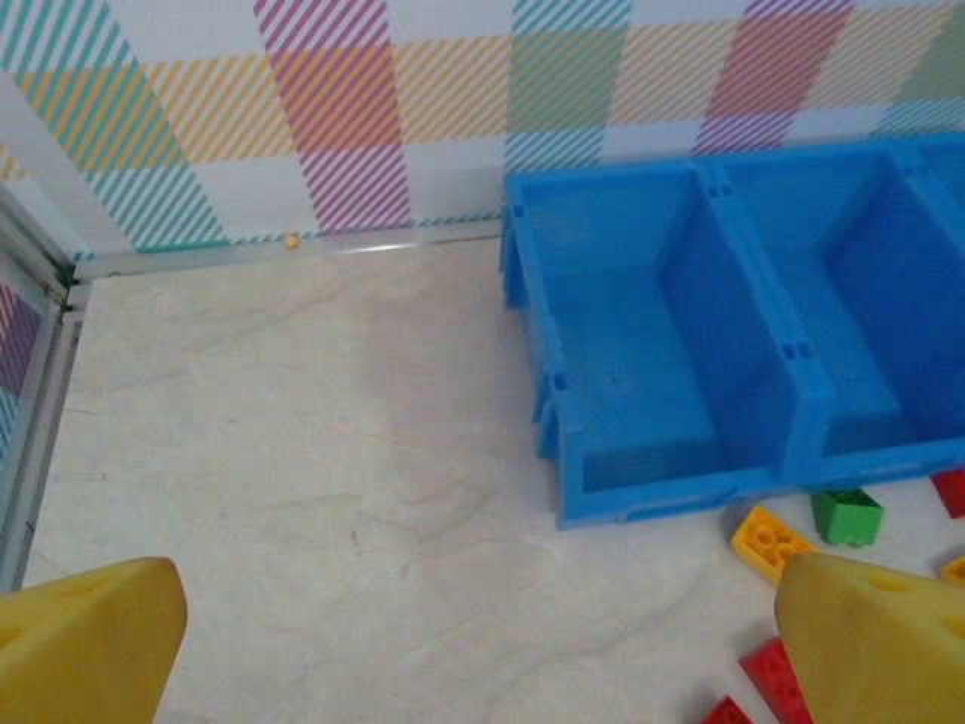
> How much further along its pointing direction must the tool tip go to reach the level of the yellow brick at pixel (762, 542)? Answer in m. Number only.
0.239
> Depth reading at the red lego at pixel (769, 670)? Answer in m. Number only.
0.354
> Say the move that gets the fingers lined up with the red lego at pixel (769, 670). Answer in m. Number only. Count right and up as positive.
(0.178, -0.249)
> How much more forward travel do the fingers need to be level with the blue tray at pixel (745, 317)? Answer in m. Number only.
0.294
> To get my fingers lined up with the small green brick at pixel (849, 513), which way and how far do I move sideways? Answer in m. Number only. Use signs: + is right.
0.251
> How far in the gripper's pointing direction does the small green brick at pixel (849, 513) lie beyond the fingertips? Answer in m. Number only.
0.240
> Side of the yellow brick at pixel (762, 542) with respect to the end effector: left or right?
right
